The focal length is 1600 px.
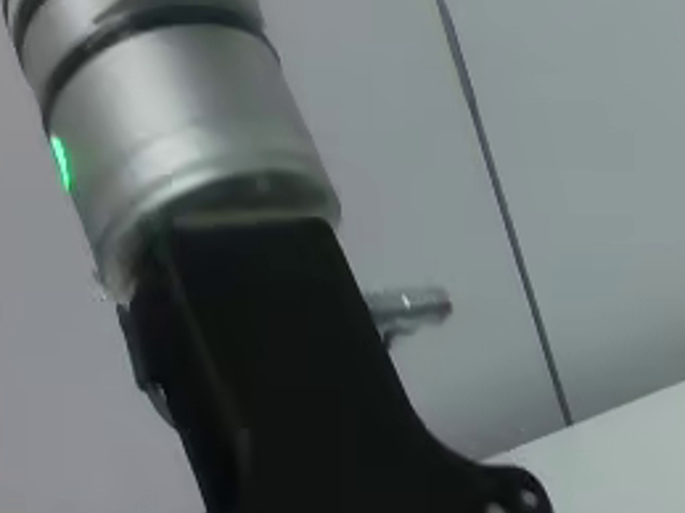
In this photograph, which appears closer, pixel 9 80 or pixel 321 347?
pixel 321 347

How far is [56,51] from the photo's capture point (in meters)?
0.412

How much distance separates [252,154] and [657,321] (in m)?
0.533

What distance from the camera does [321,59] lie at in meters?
0.838

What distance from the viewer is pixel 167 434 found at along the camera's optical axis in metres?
0.856

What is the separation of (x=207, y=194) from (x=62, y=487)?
0.501 m

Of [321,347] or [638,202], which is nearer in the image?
[321,347]

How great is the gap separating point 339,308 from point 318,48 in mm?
470

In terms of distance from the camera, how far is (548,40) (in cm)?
84.8

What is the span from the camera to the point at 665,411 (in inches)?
31.98

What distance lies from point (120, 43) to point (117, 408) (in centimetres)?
47.1

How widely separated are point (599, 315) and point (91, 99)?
52.4cm

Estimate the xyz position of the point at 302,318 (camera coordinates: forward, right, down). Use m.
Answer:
(0.376, -0.009, 0.015)

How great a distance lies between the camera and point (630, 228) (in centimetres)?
87.2

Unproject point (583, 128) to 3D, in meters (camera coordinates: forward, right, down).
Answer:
(0.859, 0.130, -0.070)

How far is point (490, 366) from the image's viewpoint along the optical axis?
2.888 ft

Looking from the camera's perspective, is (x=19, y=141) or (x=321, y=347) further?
(x=19, y=141)

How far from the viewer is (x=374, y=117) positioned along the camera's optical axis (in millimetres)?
847

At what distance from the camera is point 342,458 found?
35.4 cm

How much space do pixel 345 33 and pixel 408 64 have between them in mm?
37

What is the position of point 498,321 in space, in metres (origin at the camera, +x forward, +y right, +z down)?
(0.877, 0.085, 0.036)
